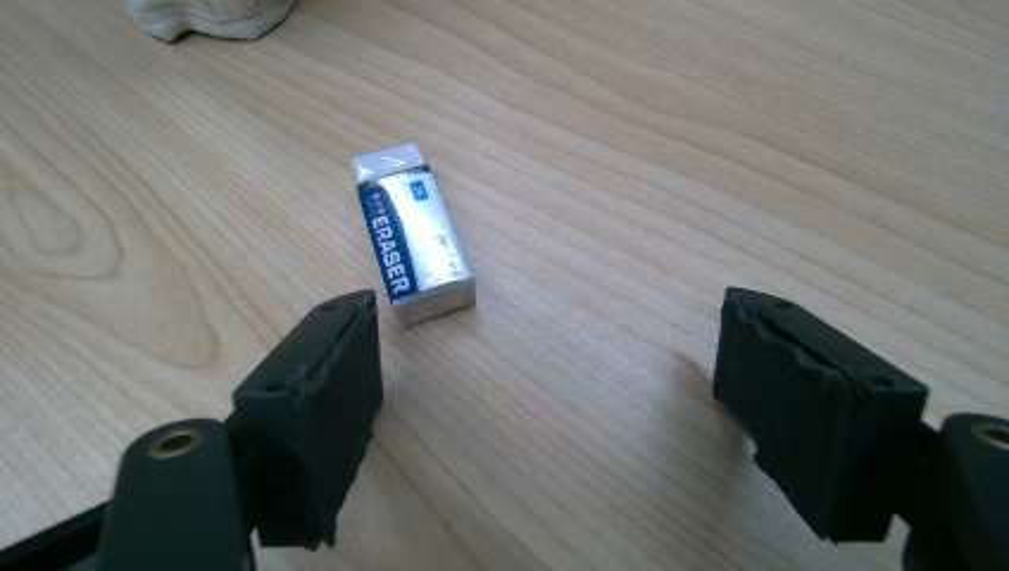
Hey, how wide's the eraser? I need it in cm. ~1.6 cm
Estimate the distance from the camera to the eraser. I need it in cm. ~10.6 cm
